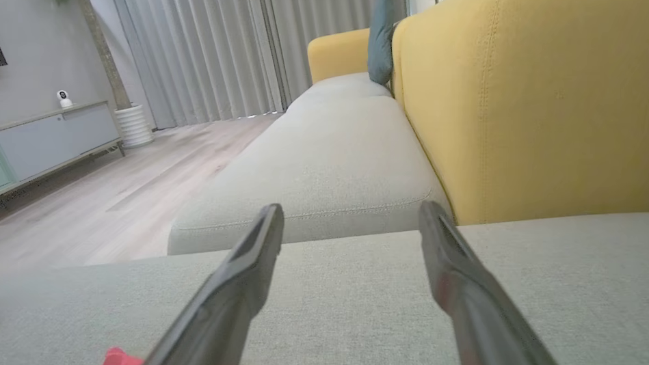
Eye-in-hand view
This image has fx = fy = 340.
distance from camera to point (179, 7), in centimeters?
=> Depth: 354.9 cm.
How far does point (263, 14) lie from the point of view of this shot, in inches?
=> 136.4 in, roughly.
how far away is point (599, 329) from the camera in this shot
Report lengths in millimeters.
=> Depth: 236 mm.
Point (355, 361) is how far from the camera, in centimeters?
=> Estimated at 25.1 cm.
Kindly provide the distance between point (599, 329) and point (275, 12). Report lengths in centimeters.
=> Looks like 377.3 cm.
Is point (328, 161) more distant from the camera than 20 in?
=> yes
